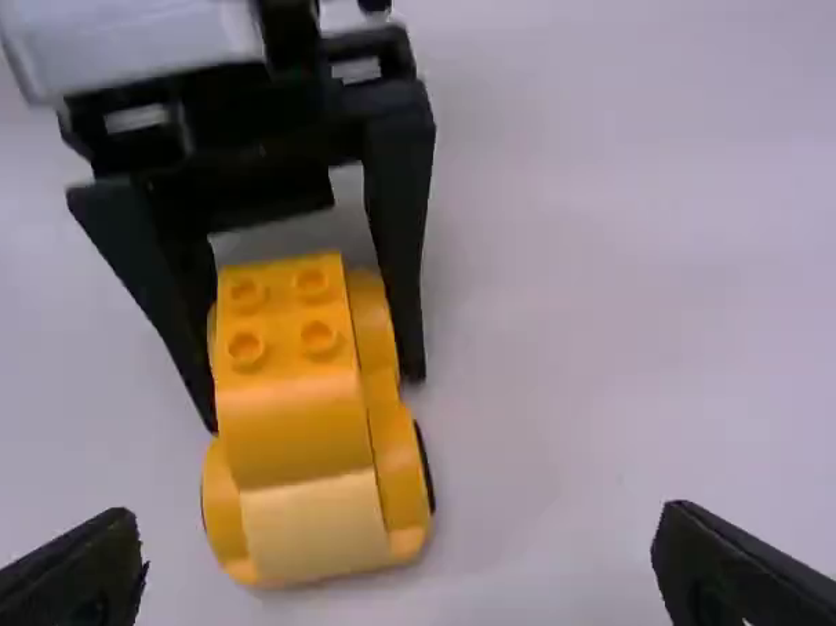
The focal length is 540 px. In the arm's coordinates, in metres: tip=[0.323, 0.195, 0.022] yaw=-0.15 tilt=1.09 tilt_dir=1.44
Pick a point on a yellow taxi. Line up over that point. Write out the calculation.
Yellow taxi: pixel (295, 432)
Spot straight below the gripper: (410, 602)
Offset right in the image ≈ -0.024 m
Offset up in the image ≈ 0.028 m
Image right, in the arm's axes = (cos(yaw), sin(yaw)) = (cos(-0.15), sin(-0.15)) = (0.989, -0.149)
Image up, in the arm's axes = (-sin(yaw), cos(yaw)) = (0.149, 0.989)
Move = offset right × image right + offset up × image up = -0.024 × (0.989, -0.149) + 0.028 × (0.149, 0.989) = (-0.020, 0.031) m
Goal = tip + move = (0.323, 0.195) + (-0.020, 0.031) = (0.303, 0.226) m
Length of the move = √((-0.020)² + 0.031²) = 0.037 m
Already lined up (within 0.02 m)? 0.037 ≥ 0.02, so no
